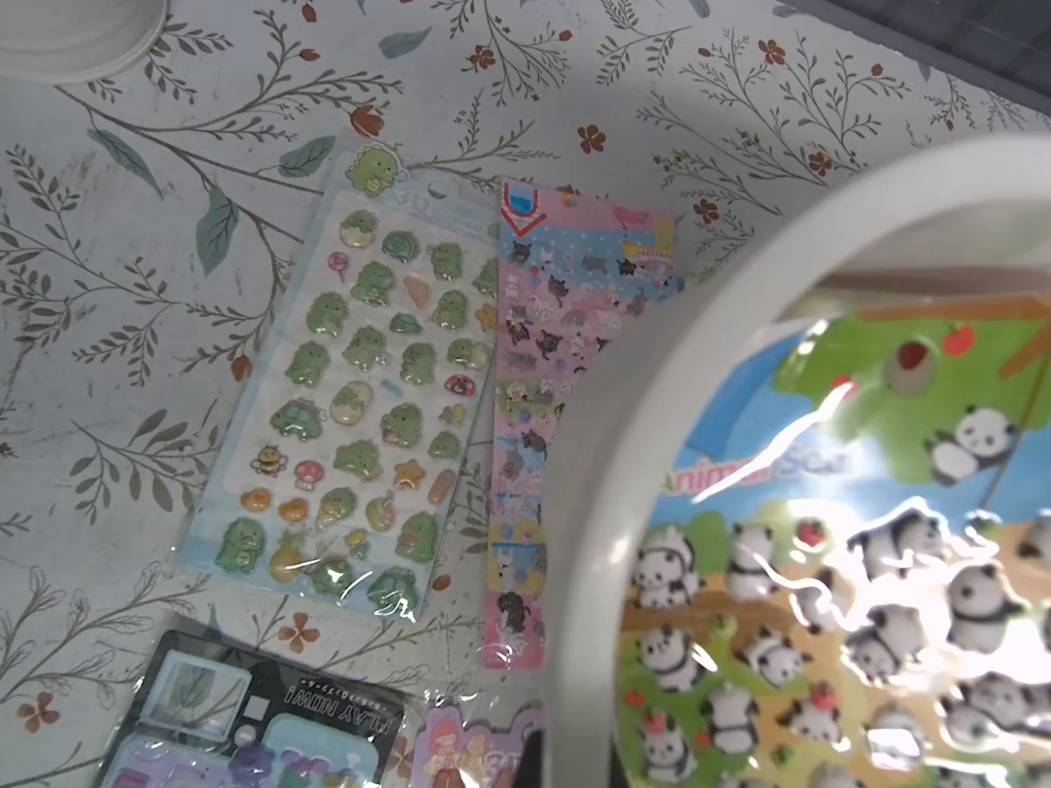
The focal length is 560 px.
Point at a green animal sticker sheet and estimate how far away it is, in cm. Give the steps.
Position in the image: (325, 503)
Endpoints: (296, 593), (418, 179)
Size in pixels = sqrt((418 - 296)^2 + (593 - 179)^2) = 432 px
Real size: about 18.8 cm
Depth = focal length * real size / size in pixels = 560 * 18.8 / 432 = 24.4 cm
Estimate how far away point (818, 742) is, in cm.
12.3
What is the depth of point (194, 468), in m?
0.226
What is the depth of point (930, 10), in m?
0.398
